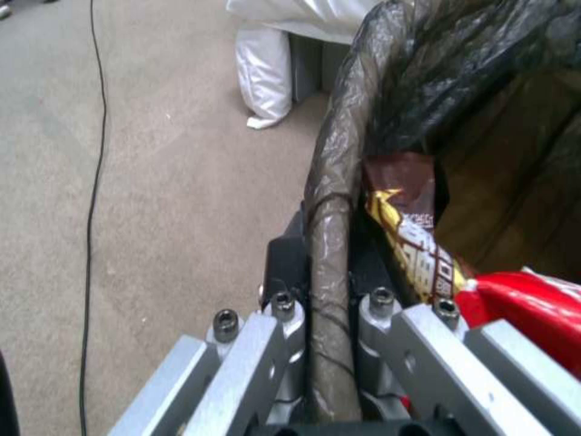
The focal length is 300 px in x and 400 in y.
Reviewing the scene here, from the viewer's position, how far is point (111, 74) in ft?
3.421

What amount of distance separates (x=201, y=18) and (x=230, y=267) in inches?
42.03

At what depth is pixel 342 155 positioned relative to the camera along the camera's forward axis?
0.407 feet

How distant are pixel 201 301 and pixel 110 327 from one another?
16.5cm

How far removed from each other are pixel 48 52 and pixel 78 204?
0.744 m

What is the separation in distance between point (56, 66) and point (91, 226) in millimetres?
699

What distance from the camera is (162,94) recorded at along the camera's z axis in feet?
3.192

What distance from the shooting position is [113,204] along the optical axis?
706mm

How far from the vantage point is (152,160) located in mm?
798

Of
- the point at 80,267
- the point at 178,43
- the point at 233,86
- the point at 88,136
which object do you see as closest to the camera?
the point at 80,267

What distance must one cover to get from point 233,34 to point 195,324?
1007 mm

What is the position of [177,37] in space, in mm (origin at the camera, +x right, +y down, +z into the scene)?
(-465, -569, 1217)

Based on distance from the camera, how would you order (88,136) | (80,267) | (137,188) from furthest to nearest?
(88,136) → (137,188) → (80,267)

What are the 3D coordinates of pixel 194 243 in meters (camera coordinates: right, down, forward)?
(-0.210, 0.038, 0.651)

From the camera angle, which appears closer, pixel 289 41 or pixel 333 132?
pixel 333 132

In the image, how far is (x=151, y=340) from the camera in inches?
21.01

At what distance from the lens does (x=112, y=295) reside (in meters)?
0.578

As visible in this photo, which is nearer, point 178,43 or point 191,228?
point 191,228

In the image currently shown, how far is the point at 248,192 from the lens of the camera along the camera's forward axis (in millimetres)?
739

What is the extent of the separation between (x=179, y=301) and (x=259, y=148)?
0.398m

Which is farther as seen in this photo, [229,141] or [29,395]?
[229,141]

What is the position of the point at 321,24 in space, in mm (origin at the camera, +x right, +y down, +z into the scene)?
(74, -354, 710)

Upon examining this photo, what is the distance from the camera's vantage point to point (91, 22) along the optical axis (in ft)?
4.177
